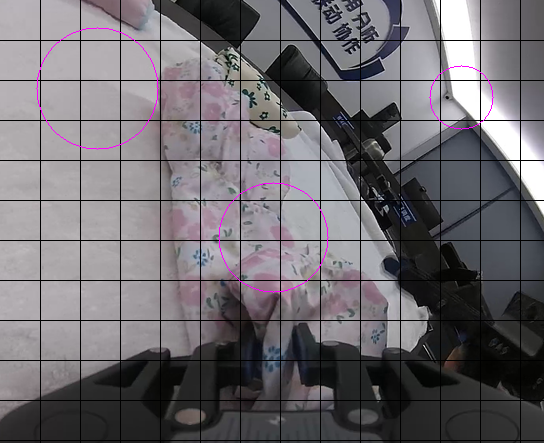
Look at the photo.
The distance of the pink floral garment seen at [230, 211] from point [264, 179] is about 0.06 meters.
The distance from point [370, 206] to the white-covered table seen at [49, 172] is 1.07 meters.
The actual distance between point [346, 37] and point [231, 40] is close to 1.83 meters.
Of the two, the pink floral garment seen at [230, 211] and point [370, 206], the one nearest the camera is the pink floral garment seen at [230, 211].
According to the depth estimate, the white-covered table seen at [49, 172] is 0.12 meters from the camera.
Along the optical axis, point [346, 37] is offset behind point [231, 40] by 1.20 meters.
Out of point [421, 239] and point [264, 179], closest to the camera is point [264, 179].
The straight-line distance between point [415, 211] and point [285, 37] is 2.05 meters.
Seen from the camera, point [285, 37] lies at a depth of 2.48 meters.
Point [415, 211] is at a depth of 2.38 meters.
